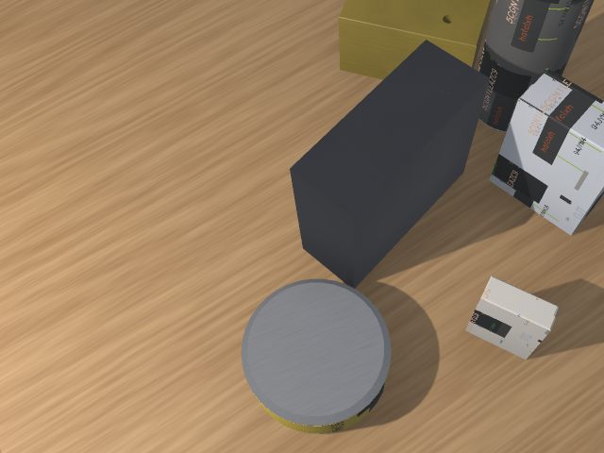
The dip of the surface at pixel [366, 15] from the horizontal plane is 0 degrees.
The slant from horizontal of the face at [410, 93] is 0 degrees.
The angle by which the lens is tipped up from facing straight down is 27 degrees.
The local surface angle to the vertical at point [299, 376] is 90 degrees.
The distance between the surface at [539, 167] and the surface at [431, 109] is 8.8 cm.
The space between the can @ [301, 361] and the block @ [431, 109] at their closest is 0.9 cm.
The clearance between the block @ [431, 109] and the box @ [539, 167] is 1.8 cm.
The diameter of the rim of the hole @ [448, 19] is 0.7 cm.
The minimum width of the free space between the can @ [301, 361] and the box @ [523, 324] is 4.9 cm.
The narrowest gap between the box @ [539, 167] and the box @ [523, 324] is 7.5 cm.
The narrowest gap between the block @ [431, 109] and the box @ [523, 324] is 6.5 cm.
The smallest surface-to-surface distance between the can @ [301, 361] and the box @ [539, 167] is 12.8 cm.
